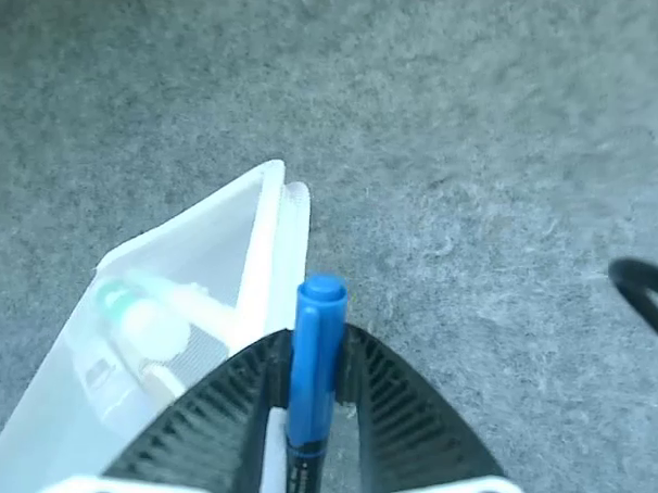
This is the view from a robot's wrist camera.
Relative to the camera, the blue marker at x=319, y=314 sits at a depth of 12 cm.
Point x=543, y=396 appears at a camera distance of 23 cm.
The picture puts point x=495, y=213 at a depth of 23 cm.
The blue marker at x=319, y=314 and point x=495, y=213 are 15 cm apart.
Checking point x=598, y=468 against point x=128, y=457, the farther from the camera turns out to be point x=598, y=468.
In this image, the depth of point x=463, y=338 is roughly 24 cm.
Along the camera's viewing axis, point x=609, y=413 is 22 cm out.
